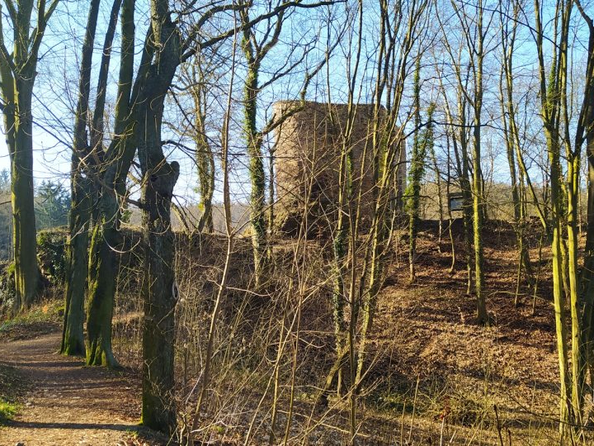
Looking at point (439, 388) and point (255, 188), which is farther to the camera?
point (439, 388)

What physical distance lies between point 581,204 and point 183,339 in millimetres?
14435

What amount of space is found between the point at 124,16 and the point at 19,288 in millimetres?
9930

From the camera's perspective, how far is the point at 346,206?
6.34 m

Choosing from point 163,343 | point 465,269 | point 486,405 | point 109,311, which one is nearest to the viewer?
point 486,405

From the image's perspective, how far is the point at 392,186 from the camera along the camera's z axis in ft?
31.5

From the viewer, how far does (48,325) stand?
53.2 ft

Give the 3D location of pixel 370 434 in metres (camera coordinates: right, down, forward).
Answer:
(1.22, 3.52, 9.53)

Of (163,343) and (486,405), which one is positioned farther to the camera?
(163,343)

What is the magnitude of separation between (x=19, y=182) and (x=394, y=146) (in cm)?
1143

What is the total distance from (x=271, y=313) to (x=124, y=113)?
4.95 metres

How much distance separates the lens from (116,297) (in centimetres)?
1210

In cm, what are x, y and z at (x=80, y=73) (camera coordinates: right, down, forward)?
(-336, -231, 898)

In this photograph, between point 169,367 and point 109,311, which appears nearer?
point 169,367

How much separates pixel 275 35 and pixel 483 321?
10216mm

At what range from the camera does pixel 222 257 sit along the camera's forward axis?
791 centimetres

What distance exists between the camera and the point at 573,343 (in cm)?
744

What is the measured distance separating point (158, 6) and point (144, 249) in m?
2.92

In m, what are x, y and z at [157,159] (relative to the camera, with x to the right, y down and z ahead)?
(-1.64, -0.75, 6.82)

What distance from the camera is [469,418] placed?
10239mm

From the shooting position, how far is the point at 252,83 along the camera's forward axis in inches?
537

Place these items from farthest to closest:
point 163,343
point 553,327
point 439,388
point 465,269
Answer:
point 465,269 > point 553,327 > point 439,388 > point 163,343

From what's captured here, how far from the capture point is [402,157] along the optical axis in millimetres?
16586
